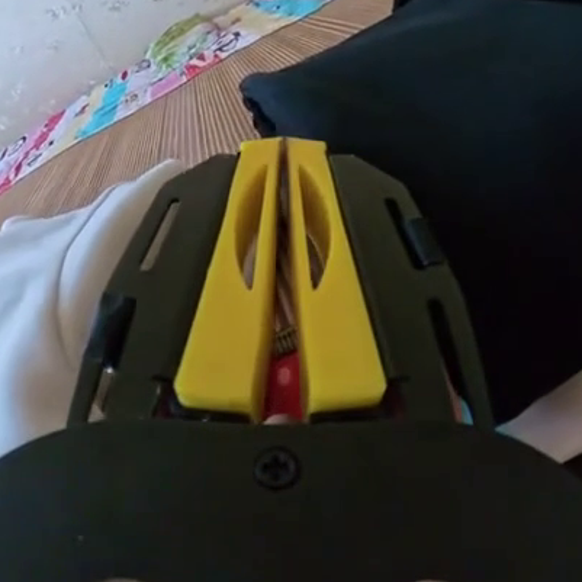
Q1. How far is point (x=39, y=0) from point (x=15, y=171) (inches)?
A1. 32.5 in.

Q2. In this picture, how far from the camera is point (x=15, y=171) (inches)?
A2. 40.6 in.

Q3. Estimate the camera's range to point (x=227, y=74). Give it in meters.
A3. 0.707 m.

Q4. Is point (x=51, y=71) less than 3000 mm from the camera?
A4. Yes.

